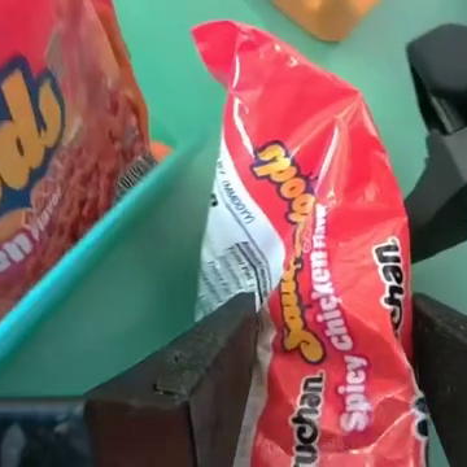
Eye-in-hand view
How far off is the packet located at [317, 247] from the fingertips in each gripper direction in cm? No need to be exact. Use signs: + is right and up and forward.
[0, 2, -1]

